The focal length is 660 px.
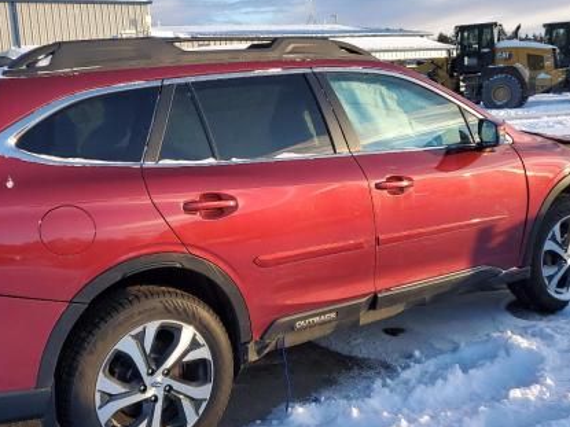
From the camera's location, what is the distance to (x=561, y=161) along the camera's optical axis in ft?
13.9

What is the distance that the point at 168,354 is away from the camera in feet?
8.93

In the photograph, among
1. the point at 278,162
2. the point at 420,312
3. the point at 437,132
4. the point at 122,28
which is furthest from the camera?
the point at 122,28

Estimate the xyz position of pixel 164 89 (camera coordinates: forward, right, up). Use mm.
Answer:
(2885, -537, 550)

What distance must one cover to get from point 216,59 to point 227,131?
38 centimetres

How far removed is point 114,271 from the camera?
255cm

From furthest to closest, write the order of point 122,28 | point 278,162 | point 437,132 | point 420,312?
1. point 122,28
2. point 420,312
3. point 437,132
4. point 278,162

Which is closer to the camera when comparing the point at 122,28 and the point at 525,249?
the point at 525,249

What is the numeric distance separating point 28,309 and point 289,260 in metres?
1.19

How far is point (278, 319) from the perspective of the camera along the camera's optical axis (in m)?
3.11

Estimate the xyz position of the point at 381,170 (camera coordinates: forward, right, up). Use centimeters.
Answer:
(339, 48, 22)

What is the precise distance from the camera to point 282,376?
3.67 metres

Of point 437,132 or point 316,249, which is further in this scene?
point 437,132

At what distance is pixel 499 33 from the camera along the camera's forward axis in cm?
2280

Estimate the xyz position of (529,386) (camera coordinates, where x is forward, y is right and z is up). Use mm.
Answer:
(3244, 1157, -823)

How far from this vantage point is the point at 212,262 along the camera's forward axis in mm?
2799

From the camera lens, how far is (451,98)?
394 cm

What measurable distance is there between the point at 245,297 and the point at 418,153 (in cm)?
132

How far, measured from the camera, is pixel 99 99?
270 cm

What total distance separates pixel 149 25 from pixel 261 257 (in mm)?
21025

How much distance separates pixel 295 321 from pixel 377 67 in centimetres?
148

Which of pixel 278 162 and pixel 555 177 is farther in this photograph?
pixel 555 177

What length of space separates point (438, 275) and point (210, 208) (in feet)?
5.14
